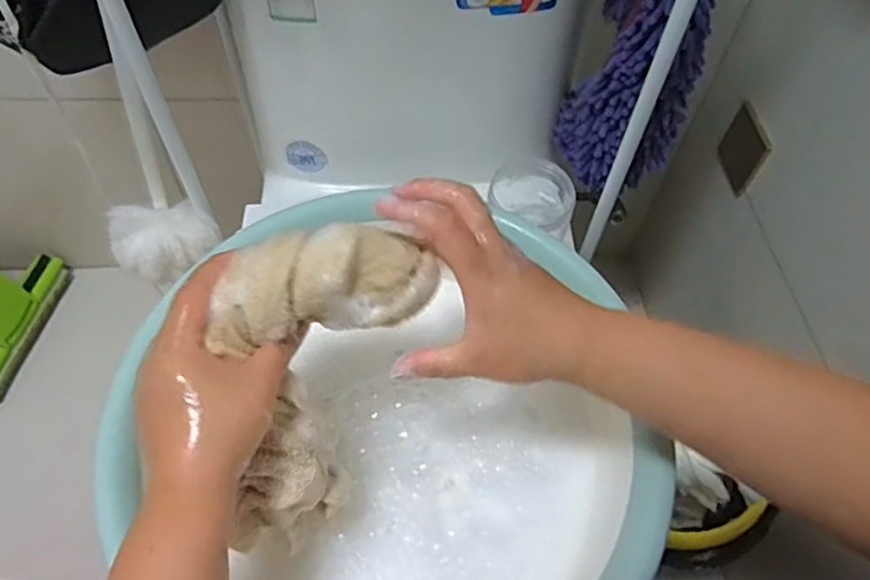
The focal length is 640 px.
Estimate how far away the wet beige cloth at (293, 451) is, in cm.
38.6
